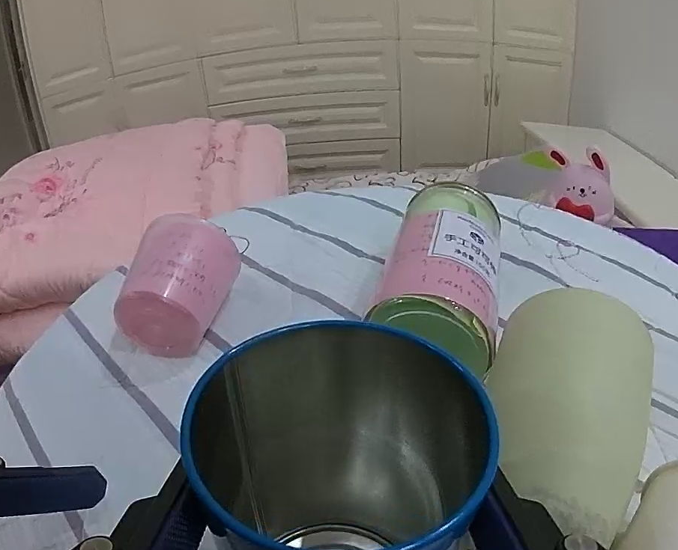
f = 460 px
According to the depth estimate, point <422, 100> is 1.8 m from the camera.
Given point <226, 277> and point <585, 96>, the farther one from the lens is point <585, 96>.
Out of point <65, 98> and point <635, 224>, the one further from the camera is point <65, 98>.
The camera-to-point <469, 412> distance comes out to 0.1 m.
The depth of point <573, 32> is 1.6 m.
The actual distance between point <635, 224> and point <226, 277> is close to 1.0 m.
